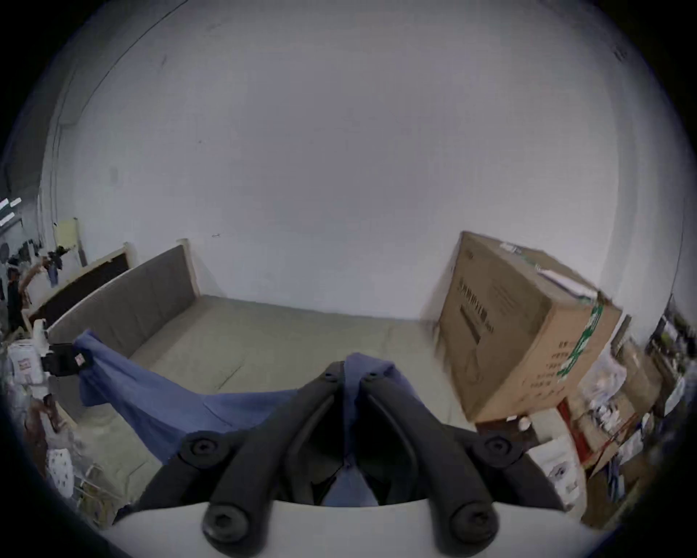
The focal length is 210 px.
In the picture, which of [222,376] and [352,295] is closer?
[222,376]

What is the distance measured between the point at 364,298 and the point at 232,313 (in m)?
0.737

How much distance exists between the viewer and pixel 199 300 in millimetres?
1098

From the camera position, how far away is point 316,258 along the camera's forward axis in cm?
100.9

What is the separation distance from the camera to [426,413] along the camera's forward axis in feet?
0.197

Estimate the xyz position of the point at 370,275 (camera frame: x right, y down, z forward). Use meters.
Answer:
(0.111, -0.019, 1.019)

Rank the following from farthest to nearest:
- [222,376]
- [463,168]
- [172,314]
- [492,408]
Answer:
1. [172,314]
2. [463,168]
3. [222,376]
4. [492,408]

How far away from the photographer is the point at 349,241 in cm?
95.5

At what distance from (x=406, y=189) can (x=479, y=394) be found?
0.844 m

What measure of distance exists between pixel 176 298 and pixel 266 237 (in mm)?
698

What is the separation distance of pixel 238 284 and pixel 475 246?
125.3cm

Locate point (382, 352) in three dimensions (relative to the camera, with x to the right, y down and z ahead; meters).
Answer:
(0.147, 0.311, 0.838)

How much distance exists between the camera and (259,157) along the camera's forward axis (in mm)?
811

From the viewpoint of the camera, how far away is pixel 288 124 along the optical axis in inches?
28.95

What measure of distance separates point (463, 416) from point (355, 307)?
746 mm

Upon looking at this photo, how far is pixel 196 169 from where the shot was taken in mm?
843

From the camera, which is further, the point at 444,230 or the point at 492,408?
the point at 444,230

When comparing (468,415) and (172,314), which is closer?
(468,415)

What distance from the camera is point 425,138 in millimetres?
708

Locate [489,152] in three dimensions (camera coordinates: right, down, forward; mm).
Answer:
(644, -579, 676)

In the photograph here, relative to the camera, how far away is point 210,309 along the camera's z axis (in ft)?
3.372

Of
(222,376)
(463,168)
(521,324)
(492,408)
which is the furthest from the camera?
(463,168)

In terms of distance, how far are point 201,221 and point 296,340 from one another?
87.6 centimetres
